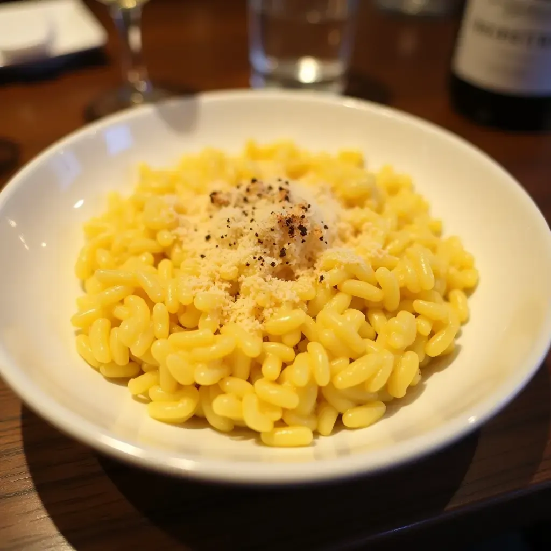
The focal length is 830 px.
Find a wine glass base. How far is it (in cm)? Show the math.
Location: (123, 100)
Edges: (86, 110), (174, 93)
Size in the image = sqrt((174 - 86)^2 + (110 - 93)^2) = 90 px
Physical size: about 6.5 cm
Depth = focal length * physical size / size in the image = 830 * 6.5 / 90 = 59.9 cm
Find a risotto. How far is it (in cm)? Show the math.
Location: (269, 290)
Edges: (79, 298), (473, 288)
Size in the image = sqrt((473 - 79)^2 + (298 - 288)^2) = 394 px
Physical size: about 18.7 cm
Depth = focal length * physical size / size in the image = 830 * 18.7 / 394 = 39.4 cm
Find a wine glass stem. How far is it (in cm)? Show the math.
Location: (132, 47)
Edges: (124, 8), (140, 93)
Size in the image = sqrt((140 - 124)^2 + (93 - 8)^2) = 86 px
Physical size: about 6.3 cm
Depth = focal length * physical size / size in the image = 830 * 6.3 / 86 = 60.8 cm
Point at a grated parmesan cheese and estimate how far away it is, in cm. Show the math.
Location: (257, 242)
Edges: (184, 256), (350, 225)
Size in the image = sqrt((350 - 184)^2 + (256 - 225)^2) = 169 px
Physical size: about 8.2 cm
Depth = focal length * physical size / size in the image = 830 * 8.2 / 169 = 40.3 cm
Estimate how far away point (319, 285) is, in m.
0.395
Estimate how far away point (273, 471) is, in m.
0.320
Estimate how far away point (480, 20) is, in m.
0.529
